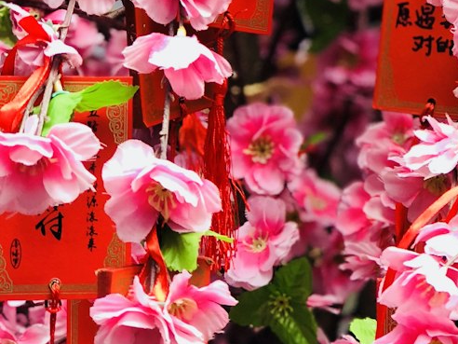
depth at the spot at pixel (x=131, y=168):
28.3 inches
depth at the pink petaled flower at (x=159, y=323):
28.4 inches
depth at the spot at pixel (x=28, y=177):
28.6 inches
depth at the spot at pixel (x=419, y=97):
34.0 inches
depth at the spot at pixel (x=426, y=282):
28.2 inches
